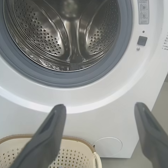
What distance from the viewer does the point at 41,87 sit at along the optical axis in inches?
18.49

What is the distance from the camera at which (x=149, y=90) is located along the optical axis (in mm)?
460

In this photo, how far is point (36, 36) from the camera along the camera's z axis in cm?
58.5

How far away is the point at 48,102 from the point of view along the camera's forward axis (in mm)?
493

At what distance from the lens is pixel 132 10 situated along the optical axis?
37.1 centimetres

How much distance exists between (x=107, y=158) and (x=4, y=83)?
1.395 feet

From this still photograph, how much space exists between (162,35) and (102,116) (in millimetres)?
270

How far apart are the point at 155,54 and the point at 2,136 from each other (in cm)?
47.7

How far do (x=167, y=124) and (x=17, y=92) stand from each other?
2.328 feet

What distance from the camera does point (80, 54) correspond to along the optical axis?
701 mm

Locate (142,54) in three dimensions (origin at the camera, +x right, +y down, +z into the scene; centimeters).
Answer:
(14.6, -7.2, 42.2)

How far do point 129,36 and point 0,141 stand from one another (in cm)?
42.3

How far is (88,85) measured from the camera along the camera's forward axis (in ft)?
1.543

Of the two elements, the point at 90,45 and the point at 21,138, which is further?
the point at 90,45

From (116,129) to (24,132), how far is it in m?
0.270

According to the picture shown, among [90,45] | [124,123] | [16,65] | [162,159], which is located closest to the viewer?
[162,159]

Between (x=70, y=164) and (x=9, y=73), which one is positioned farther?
(x=70, y=164)

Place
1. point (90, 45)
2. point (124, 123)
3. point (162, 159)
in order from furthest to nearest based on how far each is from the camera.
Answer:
point (90, 45), point (124, 123), point (162, 159)

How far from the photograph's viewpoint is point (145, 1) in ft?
1.172

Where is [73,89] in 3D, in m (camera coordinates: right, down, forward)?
(-0.027, 0.015, 0.475)

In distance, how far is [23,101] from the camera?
18.97 inches

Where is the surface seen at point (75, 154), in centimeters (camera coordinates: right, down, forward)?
(-2.5, 21.2, 53.5)

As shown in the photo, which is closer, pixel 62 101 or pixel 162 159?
pixel 162 159
